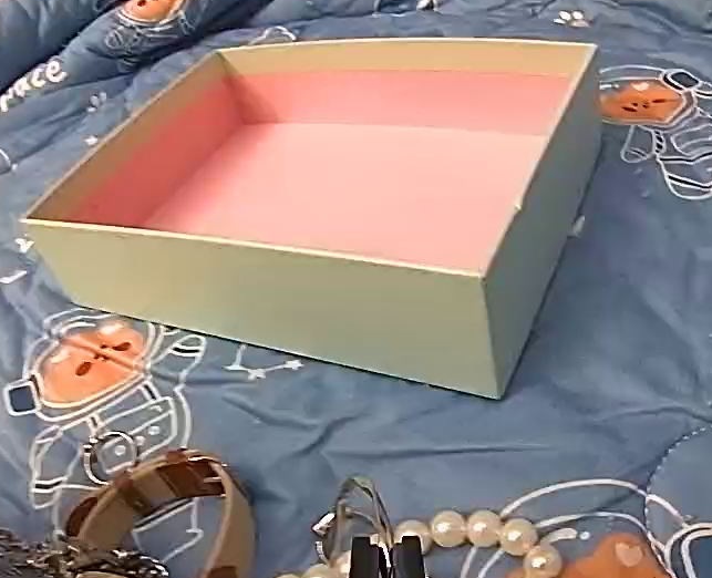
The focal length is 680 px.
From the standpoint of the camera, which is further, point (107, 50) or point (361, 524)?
point (107, 50)

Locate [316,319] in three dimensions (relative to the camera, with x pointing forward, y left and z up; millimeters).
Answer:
(211, 12, -9)

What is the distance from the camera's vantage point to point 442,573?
0.546ft

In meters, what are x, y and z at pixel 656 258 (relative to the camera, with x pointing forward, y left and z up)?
(0.228, -0.107, 0.013)

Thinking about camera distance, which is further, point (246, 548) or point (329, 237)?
point (329, 237)

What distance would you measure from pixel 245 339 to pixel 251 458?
1.97 inches

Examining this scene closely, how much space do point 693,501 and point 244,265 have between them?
0.489 ft

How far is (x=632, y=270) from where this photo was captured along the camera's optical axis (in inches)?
8.91

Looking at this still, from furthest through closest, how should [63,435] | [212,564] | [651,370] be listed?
[63,435] → [651,370] → [212,564]

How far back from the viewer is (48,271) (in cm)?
31.2

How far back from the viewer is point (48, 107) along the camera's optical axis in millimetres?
444

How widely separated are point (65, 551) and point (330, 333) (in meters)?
0.105

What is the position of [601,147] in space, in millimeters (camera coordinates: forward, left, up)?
(282, -107, 64)

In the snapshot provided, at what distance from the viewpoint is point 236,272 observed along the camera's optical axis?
214mm

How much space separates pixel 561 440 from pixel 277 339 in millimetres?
100

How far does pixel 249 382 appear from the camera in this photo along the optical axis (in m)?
0.226

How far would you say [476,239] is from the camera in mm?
258

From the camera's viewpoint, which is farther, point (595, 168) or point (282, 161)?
point (282, 161)

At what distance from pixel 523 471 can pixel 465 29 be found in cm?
31.3

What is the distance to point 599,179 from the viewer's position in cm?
26.7

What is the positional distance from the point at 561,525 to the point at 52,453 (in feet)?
0.573

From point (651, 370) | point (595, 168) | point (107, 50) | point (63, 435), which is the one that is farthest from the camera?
point (107, 50)

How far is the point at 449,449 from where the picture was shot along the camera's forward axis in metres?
0.190
